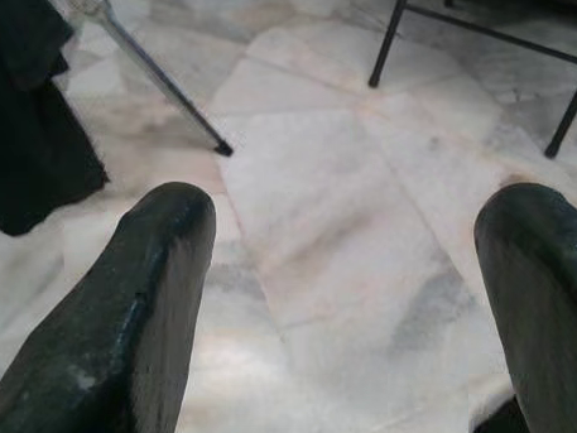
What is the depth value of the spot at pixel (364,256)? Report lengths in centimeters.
~87.8 cm
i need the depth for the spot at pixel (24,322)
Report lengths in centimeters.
~82.3 cm
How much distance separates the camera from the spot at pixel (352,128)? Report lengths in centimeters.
~105.8 cm
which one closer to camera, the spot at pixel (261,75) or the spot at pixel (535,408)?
the spot at pixel (535,408)
